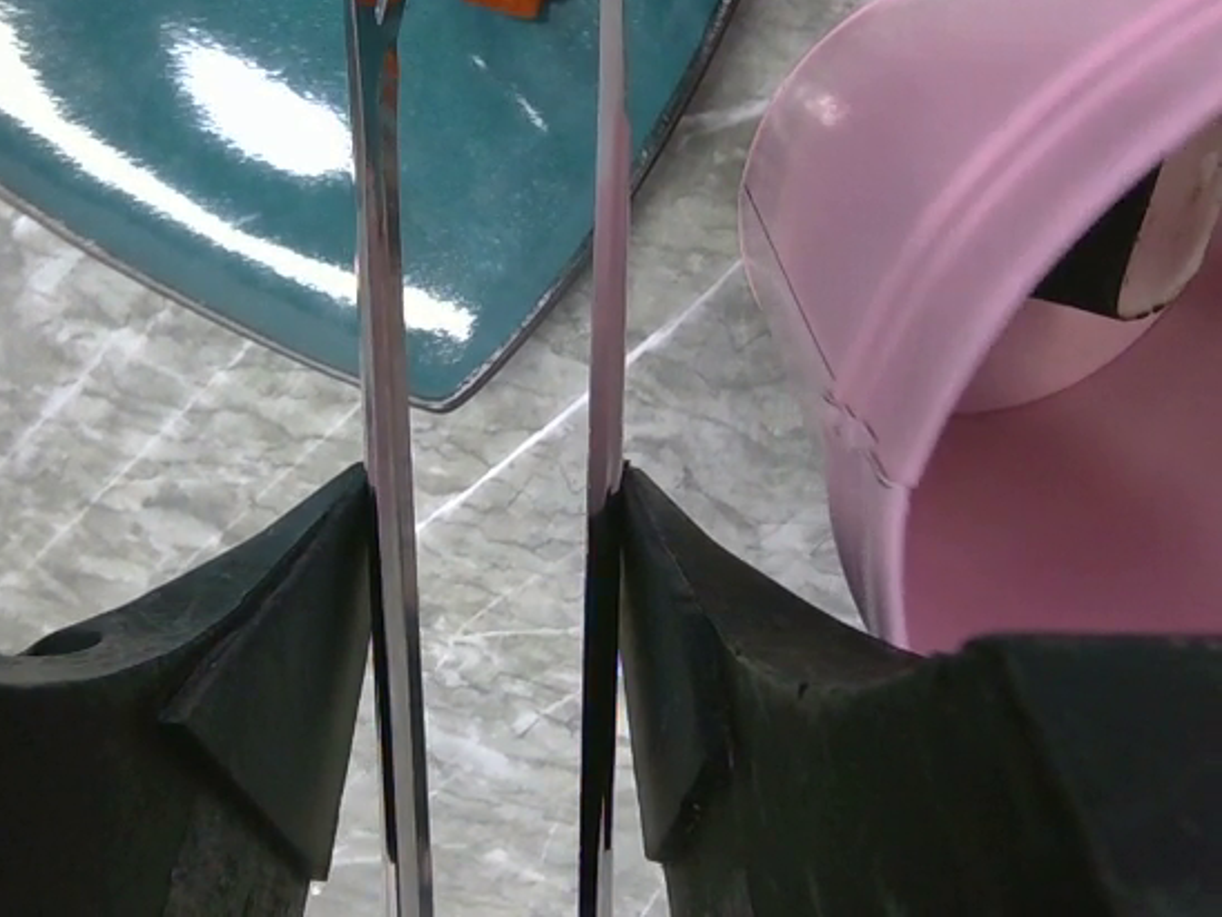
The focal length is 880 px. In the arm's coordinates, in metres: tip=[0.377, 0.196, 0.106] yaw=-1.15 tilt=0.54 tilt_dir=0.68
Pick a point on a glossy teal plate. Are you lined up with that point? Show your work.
Glossy teal plate: at (130, 139)
Going straight down, the gripper lands at: (563, 325)
Gap right in the picture ≈ -0.106 m
Gap up in the picture ≈ 0.050 m
Picture right, in the arm's axes = (cos(yaw), sin(yaw)) = (cos(-1.15), sin(-1.15)) = (0.408, -0.913)
Picture up, in the arm's axes = (-sin(yaw), cos(yaw)) = (0.913, 0.408)
Move = gap right * picture right + gap up * picture up = -0.106 * (0.408, -0.913) + 0.050 * (0.913, 0.408) = (0.002, 0.117) m
Target = tip + move = (0.377, 0.196) + (0.002, 0.117) = (0.379, 0.313) m
Length of the move = sqrt(0.002^2 + 0.117^2) = 0.117 m
Lined up (within 0.02 m)? 0.117 >= 0.02, so no
